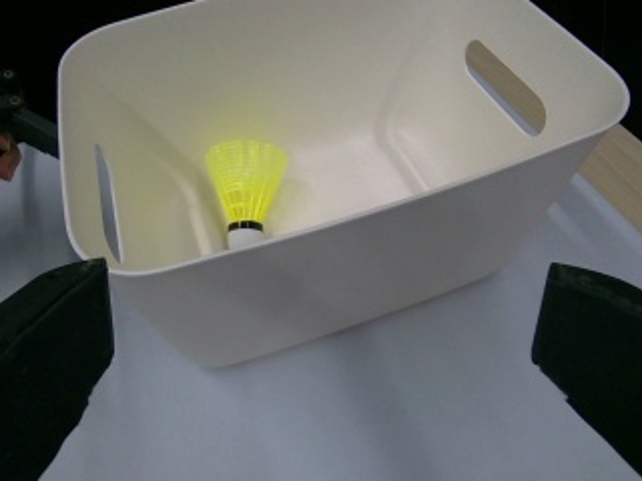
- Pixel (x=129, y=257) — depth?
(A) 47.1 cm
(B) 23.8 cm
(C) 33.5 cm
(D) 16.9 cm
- (B) 23.8 cm
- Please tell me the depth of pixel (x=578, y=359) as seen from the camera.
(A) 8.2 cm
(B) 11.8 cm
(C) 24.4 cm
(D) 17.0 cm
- (A) 8.2 cm
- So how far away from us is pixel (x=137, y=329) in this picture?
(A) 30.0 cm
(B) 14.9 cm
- (A) 30.0 cm
